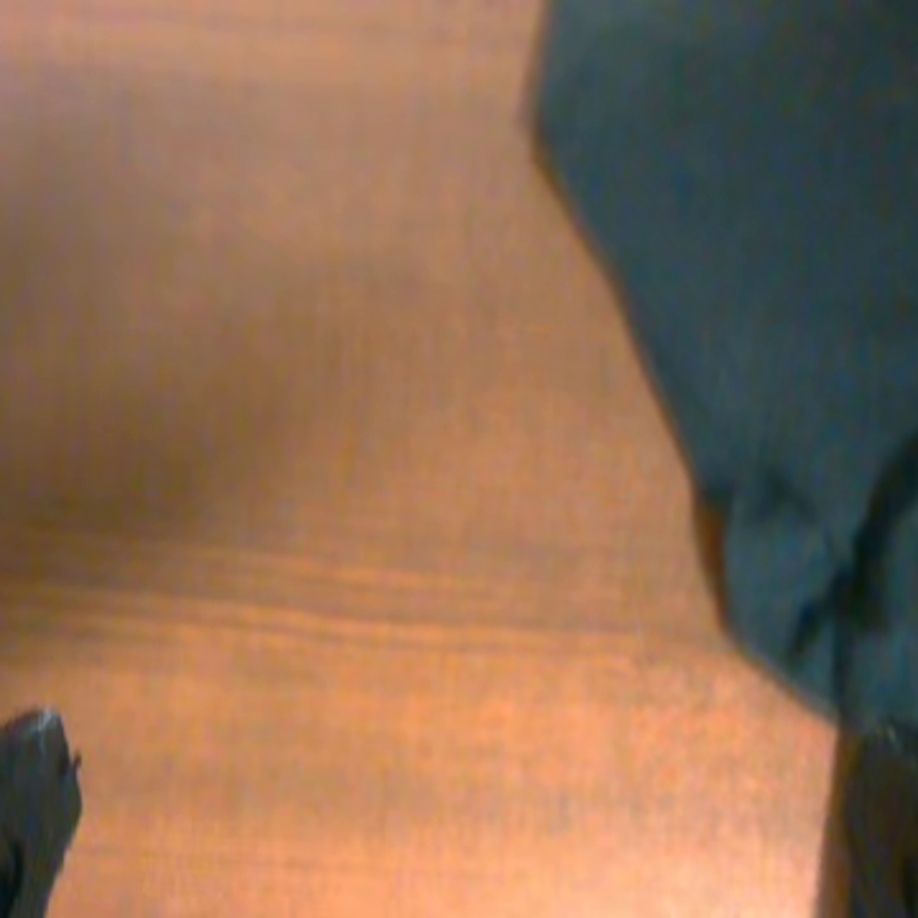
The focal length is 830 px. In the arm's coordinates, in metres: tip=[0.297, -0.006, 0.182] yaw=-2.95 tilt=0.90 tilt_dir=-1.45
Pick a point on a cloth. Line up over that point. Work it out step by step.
Cloth: at (916, 195)
Spot straight below the gripper: (413, 833)
Offset right in the image ≈ 0.227 m
Offset up in the image ≈ 0.273 m
Image right, in the arm's axes = (cos(yaw), sin(yaw)) = (cos(-2.95), sin(-2.95)) = (-0.982, -0.190)
Image up, in the arm's axes = (-sin(yaw), cos(yaw)) = (0.190, -0.982)
Move = offset right * image right + offset up * image up = 0.227 * (-0.982, -0.190) + 0.273 * (0.190, -0.982) = (-0.171, -0.311) m
New position = tip + move = (0.297, -0.006) + (-0.171, -0.311) = (0.126, -0.317) m
Distance to move = sqrt((-0.171)^2 + (-0.311)^2) = 0.355 m
Lined up before moving (within 0.02 m)? 0.355 >= 0.02, so no
